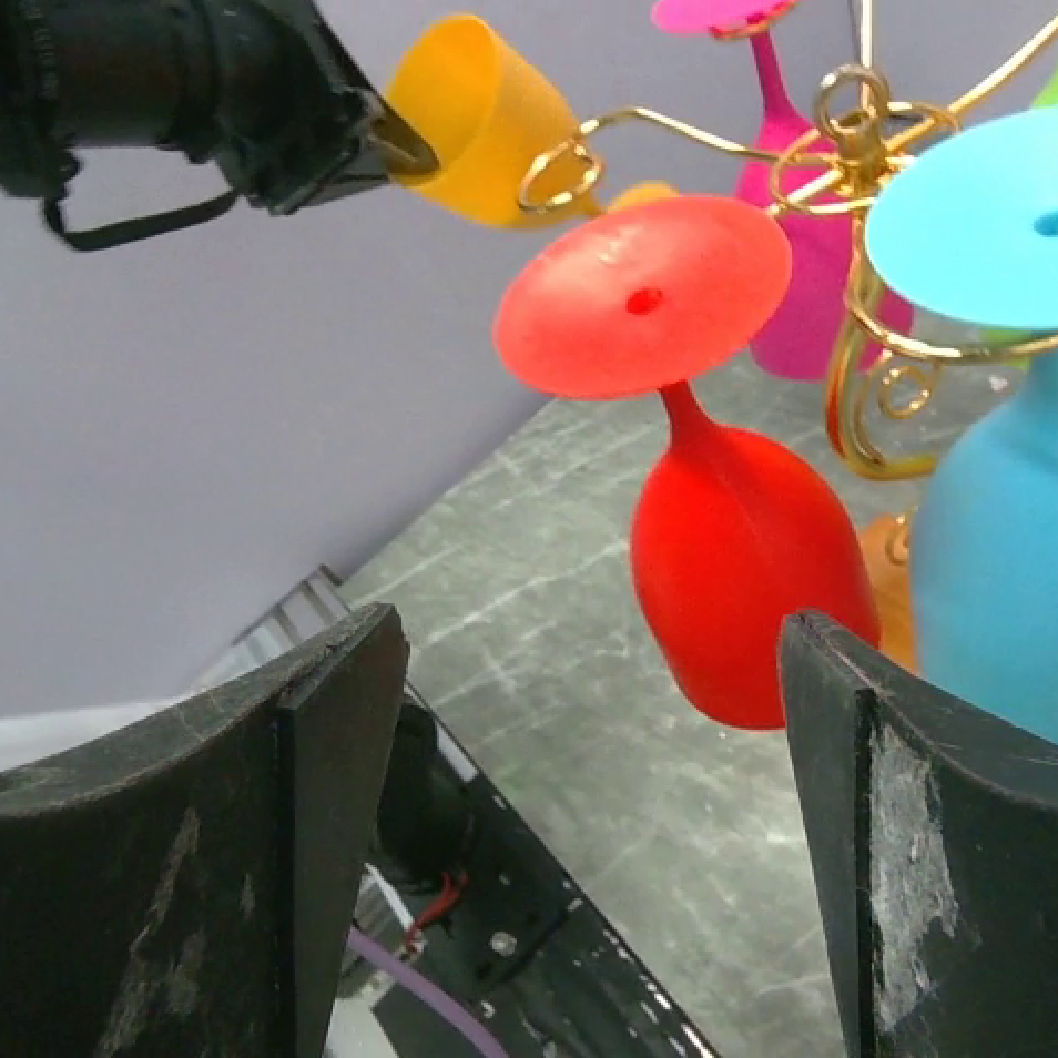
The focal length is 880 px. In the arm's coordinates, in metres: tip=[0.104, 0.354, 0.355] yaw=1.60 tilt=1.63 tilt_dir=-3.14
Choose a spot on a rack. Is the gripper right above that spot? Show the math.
Rack: pixel (857, 127)
Spot straight below the gripper: (910, 1047)
Offset right in the picture ≈ 0.071 m (measured in the arm's xy plane; from this camera angle, the point appears left of the landing spot)
Offset up in the picture ≈ 0.165 m
Picture right, in the arm's axes = (cos(yaw), sin(yaw)) = (cos(1.60), sin(1.60)) = (-0.029, 1.000)
Picture up, in the arm's axes = (-sin(yaw), cos(yaw)) = (-1.000, -0.029)
Move = offset right · picture right + offset up · picture up = 0.071 · (-0.029, 1.000) + 0.165 · (-1.000, -0.029) = (-0.167, 0.066) m
Target = tip + move = (0.104, 0.354) + (-0.167, 0.066) = (-0.063, 0.420) m
Length of the move = √((-0.167)² + 0.066²) = 0.180 m
Lined up (within 0.02 m)? 0.180 ≥ 0.02, so no
